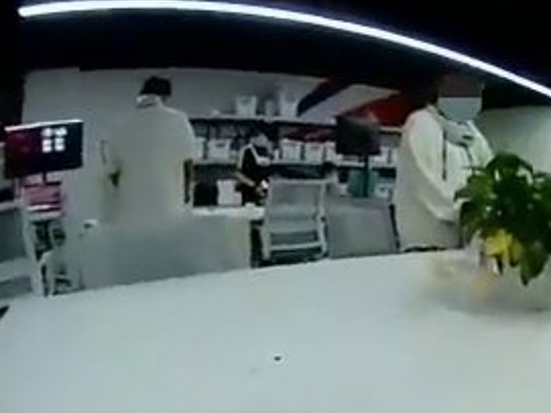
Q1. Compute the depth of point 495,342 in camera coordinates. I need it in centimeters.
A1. 60.4 cm.

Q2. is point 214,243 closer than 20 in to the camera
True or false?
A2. False.

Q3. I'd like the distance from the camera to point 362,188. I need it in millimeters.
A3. 4792 mm.

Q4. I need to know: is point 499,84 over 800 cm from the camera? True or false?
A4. False.

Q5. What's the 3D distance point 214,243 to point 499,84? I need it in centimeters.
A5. 602.8 cm.

